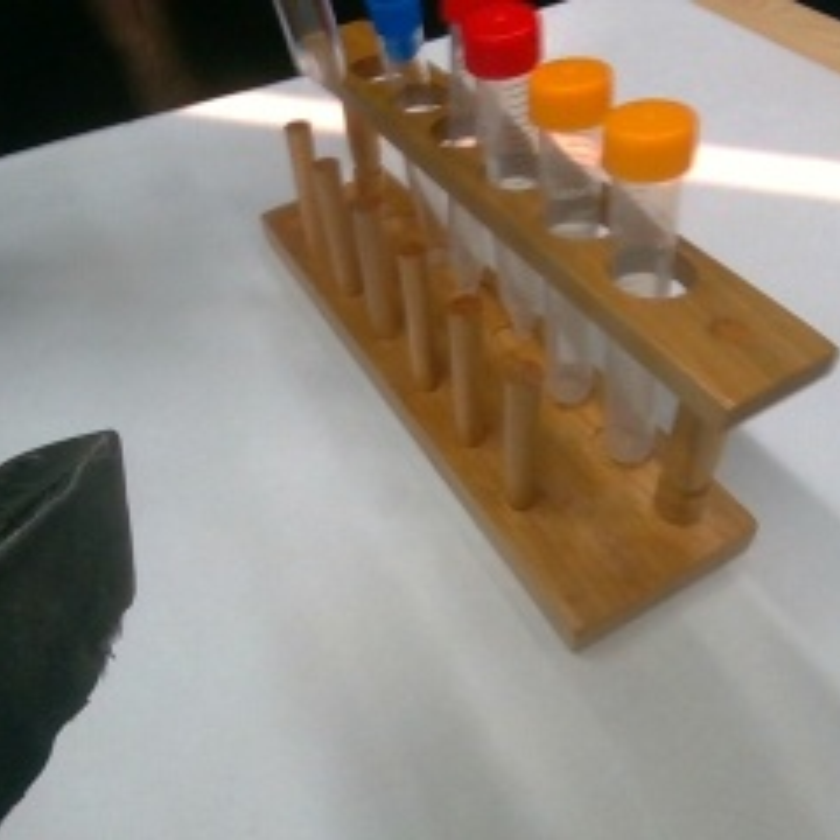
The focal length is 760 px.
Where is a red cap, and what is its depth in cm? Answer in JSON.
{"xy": [502, 54], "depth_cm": 19.1}
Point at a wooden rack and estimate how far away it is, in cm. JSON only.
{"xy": [610, 533], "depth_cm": 22.6}
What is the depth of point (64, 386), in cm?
30.8
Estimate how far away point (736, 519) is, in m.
0.226
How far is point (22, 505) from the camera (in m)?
0.069
